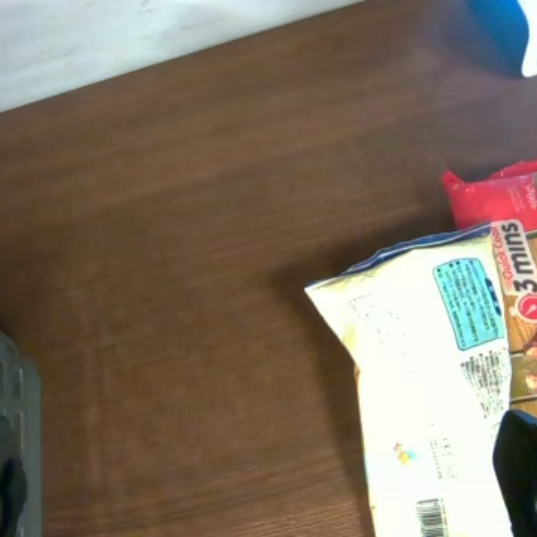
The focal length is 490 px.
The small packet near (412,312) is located 251 mm from the end effector's fingertips.
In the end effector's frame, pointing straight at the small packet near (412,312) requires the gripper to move down.
